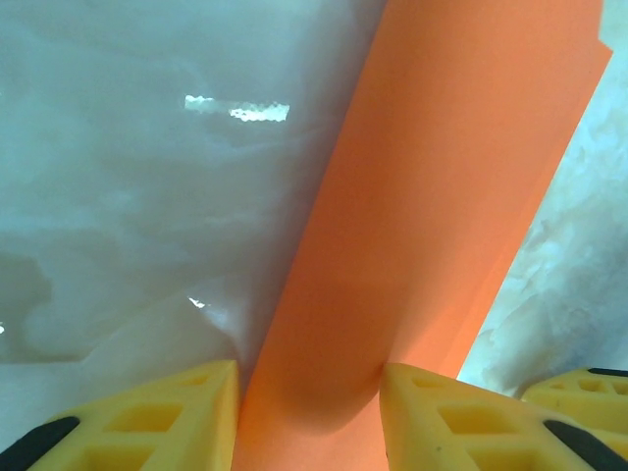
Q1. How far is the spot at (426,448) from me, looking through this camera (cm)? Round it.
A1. It's about 6 cm away.

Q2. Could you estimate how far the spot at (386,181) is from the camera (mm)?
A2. That's 86 mm.

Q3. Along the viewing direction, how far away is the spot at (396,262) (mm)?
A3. About 95 mm from the camera.

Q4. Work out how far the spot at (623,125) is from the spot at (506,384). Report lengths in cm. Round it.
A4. 11 cm or so.

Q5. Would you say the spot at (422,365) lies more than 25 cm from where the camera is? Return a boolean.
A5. False

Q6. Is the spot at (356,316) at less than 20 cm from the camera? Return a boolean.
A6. True

